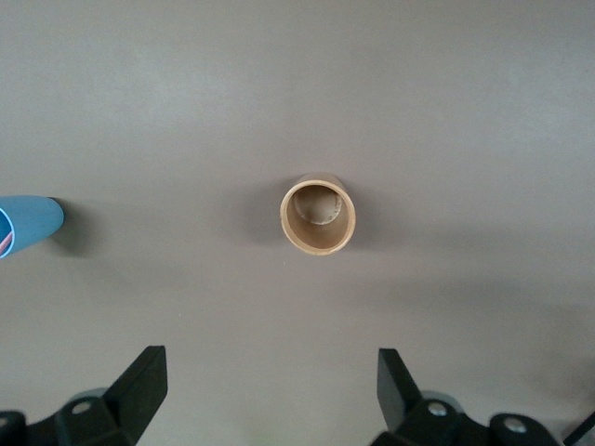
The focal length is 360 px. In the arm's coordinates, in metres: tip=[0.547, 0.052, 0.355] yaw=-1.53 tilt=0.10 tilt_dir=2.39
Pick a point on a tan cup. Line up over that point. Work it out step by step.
Tan cup: at (317, 206)
Spot straight below the gripper: (306, 222)
Gap right in the picture ≈ 0.014 m
Gap up in the picture ≈ 0.020 m
Picture right, in the arm's axes = (cos(yaw), sin(yaw)) = (cos(-1.53), sin(-1.53)) = (0.041, -0.999)
Picture up, in the arm's axes = (-sin(yaw), cos(yaw)) = (0.999, 0.041)
Move = gap right × picture right + gap up × picture up = 0.014 × (0.041, -0.999) + 0.020 × (0.999, 0.041) = (0.021, -0.013) m
Target = tip + move = (0.547, 0.052) + (0.021, -0.013) = (0.568, 0.039) m
Distance to move = √(0.021² + (-0.013)²) = 0.025 m
Lined up to begin with (within 0.02 m)? 0.025 ≥ 0.02, so no
